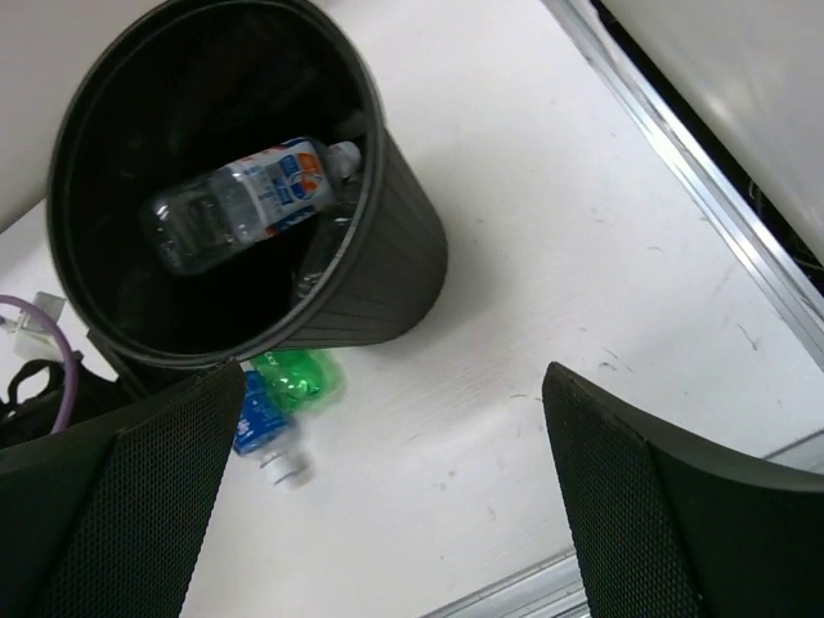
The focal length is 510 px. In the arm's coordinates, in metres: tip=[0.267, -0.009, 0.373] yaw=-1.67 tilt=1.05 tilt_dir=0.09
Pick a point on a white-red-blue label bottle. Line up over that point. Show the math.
White-red-blue label bottle: pixel (245, 200)
Where the gripper would land: (522, 381)
Error right in the image ≈ -0.183 m
Error up in the image ≈ 0.133 m
Image right, in the arm's axes = (cos(yaw), sin(yaw)) = (cos(-1.67), sin(-1.67)) = (-0.099, -0.995)
Image up, in the arm's axes = (-sin(yaw), cos(yaw)) = (0.995, -0.099)
Move = error right × image right + error up × image up = -0.183 × (-0.099, -0.995) + 0.133 × (0.995, -0.099) = (0.150, 0.169) m
New position = tip + move = (0.267, -0.009) + (0.150, 0.169) = (0.417, 0.160) m
Distance to move = √(0.150² + 0.169²) = 0.226 m
Lined up to begin with (within 0.02 m)? 0.226 ≥ 0.02, so no
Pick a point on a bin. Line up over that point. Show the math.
Bin: pixel (386, 277)
Where the gripper would land: (522, 381)
Error right in the image ≈ -0.071 m
Error up in the image ≈ 0.069 m
Image right, in the arm's axes = (cos(yaw), sin(yaw)) = (cos(-1.67), sin(-1.67)) = (-0.099, -0.995)
Image up, in the arm's axes = (-sin(yaw), cos(yaw)) = (0.995, -0.099)
Move = error right × image right + error up × image up = -0.071 × (-0.099, -0.995) + 0.069 × (0.995, -0.099) = (0.076, 0.064) m
New position = tip + move = (0.267, -0.009) + (0.076, 0.064) = (0.343, 0.055) m
Distance to move = √(0.076² + 0.064²) = 0.099 m
Lined up to begin with (within 0.02 m)? 0.099 ≥ 0.02, so no
